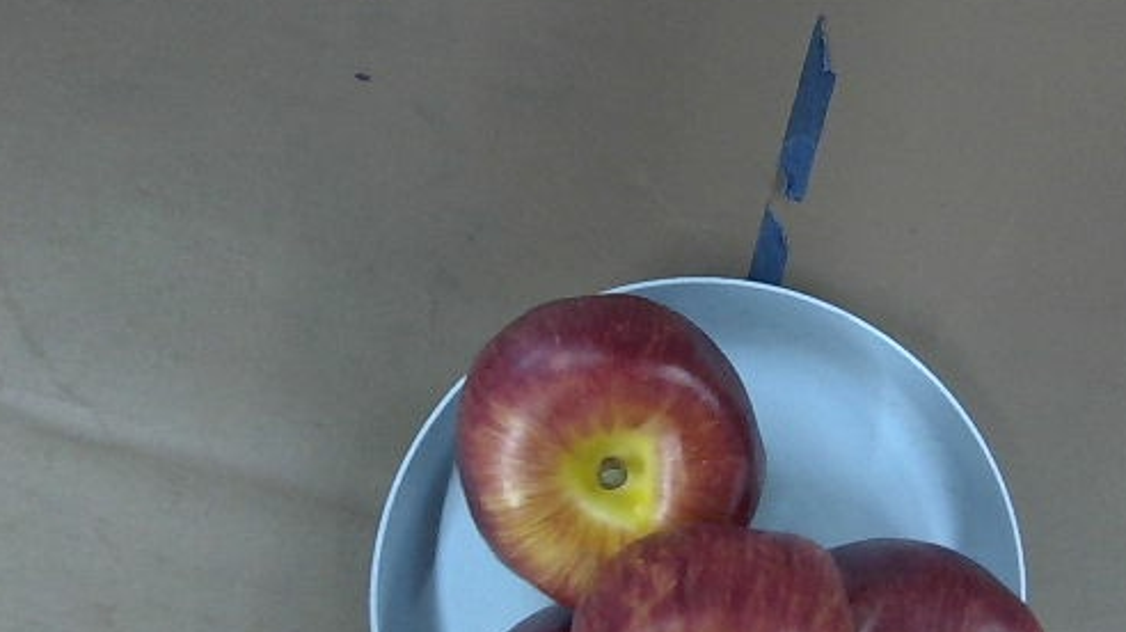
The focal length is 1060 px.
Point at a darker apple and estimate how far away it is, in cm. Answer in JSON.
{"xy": [609, 431], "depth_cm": 24.1}
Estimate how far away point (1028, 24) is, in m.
0.310
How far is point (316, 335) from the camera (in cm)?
30.8
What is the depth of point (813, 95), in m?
0.309
